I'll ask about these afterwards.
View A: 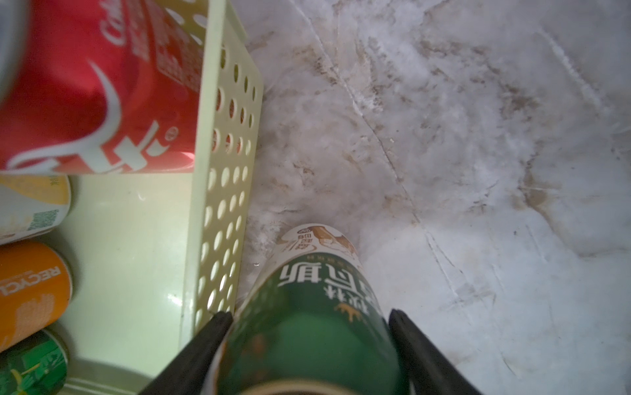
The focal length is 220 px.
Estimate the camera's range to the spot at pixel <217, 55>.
7.0 centimetres
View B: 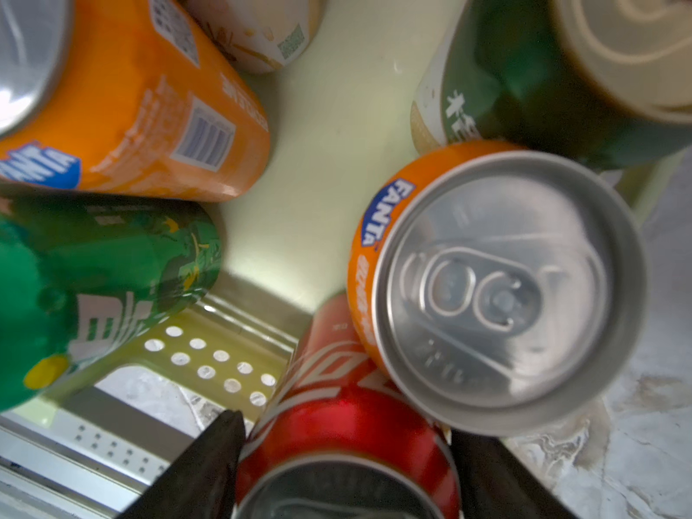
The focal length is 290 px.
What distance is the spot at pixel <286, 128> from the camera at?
16.5 centimetres
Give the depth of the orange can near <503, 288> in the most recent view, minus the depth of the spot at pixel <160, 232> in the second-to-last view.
-10.6 centimetres
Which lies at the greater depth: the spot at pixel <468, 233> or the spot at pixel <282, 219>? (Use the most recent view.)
the spot at pixel <282, 219>
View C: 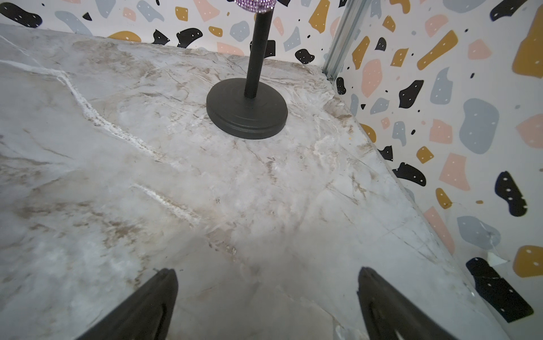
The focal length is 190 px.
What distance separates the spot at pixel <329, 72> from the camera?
43.1 centimetres
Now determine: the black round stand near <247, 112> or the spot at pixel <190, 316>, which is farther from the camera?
the black round stand near <247, 112>
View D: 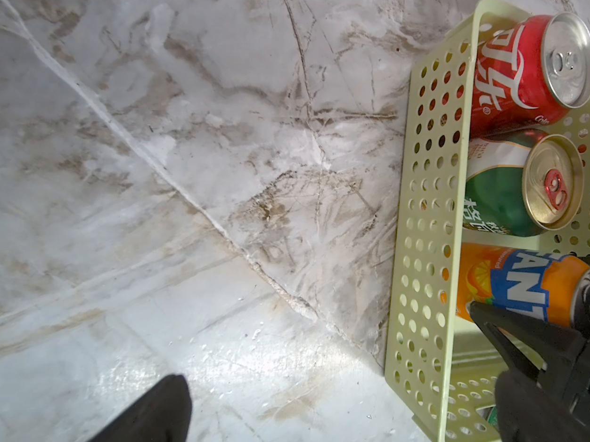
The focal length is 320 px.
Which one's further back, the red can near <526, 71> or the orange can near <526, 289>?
the orange can
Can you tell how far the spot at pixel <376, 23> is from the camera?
25.3 centimetres
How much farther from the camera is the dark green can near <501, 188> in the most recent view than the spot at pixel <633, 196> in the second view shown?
8.5 centimetres
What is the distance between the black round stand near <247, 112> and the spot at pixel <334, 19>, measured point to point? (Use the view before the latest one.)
31.0 centimetres
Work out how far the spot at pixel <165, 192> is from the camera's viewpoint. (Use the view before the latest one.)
17.3 centimetres
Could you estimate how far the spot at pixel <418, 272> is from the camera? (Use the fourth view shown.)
23.0 centimetres
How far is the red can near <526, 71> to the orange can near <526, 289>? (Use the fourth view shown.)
13.2 centimetres
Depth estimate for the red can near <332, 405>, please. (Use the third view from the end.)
7.6 centimetres
